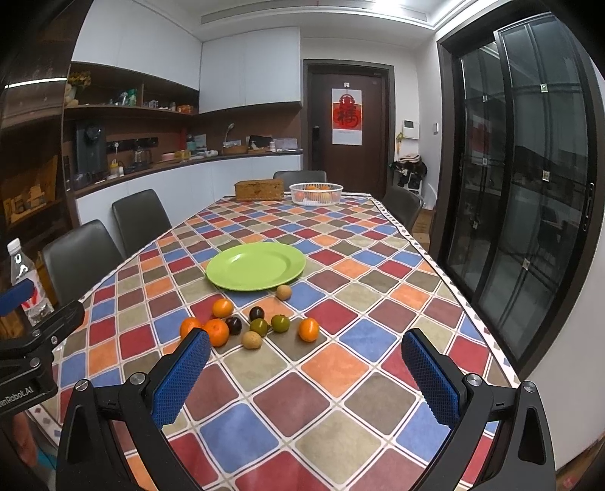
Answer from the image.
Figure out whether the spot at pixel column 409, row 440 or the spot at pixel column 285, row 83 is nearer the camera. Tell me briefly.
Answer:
Looks like the spot at pixel column 409, row 440.
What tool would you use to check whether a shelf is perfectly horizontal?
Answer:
A spirit level
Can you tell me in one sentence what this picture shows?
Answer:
A gripper with blue pads reaches over a long table with a colorful diamond-patterned cover, holding a green plate, some small round fruit-like items, a brown box and a white basket, with chairs, cabinets and a dark door in the room behind.
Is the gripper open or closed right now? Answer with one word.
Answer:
Open
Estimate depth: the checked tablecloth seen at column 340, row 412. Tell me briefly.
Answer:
About 21.3 cm from the camera.
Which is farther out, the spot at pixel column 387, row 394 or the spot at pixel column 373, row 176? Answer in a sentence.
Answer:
The spot at pixel column 373, row 176 lies farther out.
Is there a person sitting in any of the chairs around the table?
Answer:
No, the chairs are empty.
